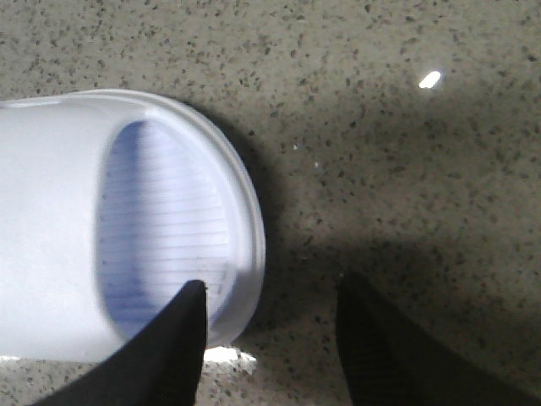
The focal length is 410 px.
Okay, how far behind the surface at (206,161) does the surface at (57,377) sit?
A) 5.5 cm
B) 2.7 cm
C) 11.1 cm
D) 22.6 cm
B) 2.7 cm
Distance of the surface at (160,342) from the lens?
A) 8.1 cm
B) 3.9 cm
A) 8.1 cm
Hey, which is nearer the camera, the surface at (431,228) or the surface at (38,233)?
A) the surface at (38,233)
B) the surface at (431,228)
A) the surface at (38,233)
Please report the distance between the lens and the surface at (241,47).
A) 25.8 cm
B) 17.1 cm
B) 17.1 cm
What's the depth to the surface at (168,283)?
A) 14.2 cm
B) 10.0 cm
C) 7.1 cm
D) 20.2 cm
A) 14.2 cm
